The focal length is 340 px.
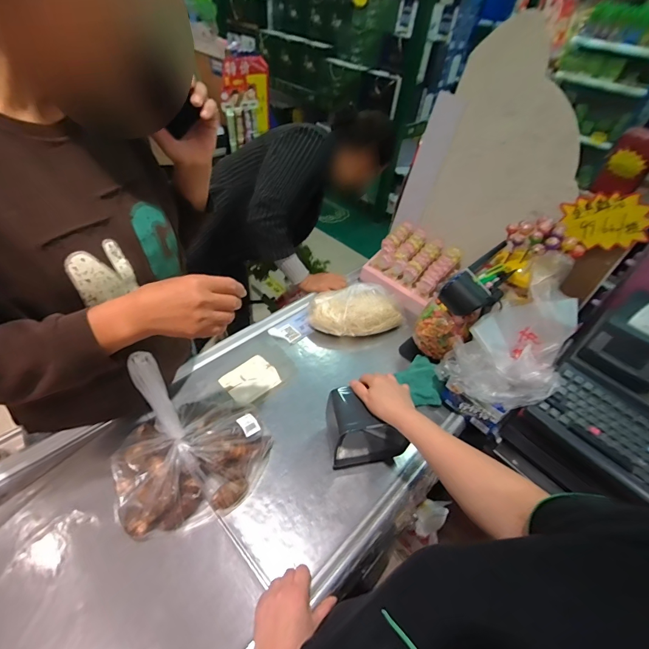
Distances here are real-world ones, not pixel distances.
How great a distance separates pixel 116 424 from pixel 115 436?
0.02 m

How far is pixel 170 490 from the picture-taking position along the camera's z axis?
1.800 ft

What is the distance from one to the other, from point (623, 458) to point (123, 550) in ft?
2.78

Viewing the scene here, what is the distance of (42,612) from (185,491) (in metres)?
0.27

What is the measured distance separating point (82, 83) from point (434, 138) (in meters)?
0.80

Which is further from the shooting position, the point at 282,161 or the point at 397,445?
the point at 282,161

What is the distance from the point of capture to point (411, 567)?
0.891ft

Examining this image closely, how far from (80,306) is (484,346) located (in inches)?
26.90

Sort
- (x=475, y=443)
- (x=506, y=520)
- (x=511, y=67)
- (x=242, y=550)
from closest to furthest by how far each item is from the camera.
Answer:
(x=506, y=520), (x=242, y=550), (x=475, y=443), (x=511, y=67)

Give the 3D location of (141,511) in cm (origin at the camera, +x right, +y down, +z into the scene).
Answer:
(-29.3, 30.0, 54.9)

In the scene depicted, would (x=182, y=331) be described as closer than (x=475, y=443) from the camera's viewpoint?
Yes

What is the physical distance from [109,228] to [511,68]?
39.61 inches

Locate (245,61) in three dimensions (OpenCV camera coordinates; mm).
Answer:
(-443, -1478, 1930)

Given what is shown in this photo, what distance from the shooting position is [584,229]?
78.0 centimetres

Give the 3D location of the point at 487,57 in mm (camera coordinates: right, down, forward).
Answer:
(456, -747, 960)

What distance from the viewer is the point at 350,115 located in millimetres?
1129

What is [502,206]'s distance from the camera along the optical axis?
40.22 inches

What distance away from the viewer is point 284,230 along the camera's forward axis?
0.93 meters

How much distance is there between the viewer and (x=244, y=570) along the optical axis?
53.1 cm

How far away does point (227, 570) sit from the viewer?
0.53m

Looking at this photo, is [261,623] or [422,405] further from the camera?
[422,405]

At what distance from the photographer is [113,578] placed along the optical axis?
1.810 ft

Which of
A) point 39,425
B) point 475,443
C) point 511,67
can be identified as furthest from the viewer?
point 511,67
